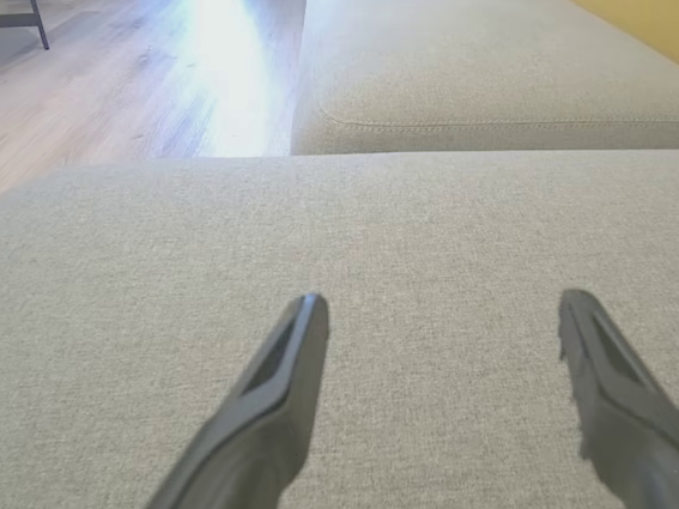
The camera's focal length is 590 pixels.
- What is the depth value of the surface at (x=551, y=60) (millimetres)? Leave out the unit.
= 732
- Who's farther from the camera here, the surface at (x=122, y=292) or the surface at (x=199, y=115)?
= surface at (x=199, y=115)
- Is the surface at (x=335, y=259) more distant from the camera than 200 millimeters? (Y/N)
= Y
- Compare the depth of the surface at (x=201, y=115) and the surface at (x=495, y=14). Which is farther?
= surface at (x=201, y=115)
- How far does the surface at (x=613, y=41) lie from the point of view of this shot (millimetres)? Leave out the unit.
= 829
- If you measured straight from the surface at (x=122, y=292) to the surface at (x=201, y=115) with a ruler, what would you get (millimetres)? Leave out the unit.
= 1368
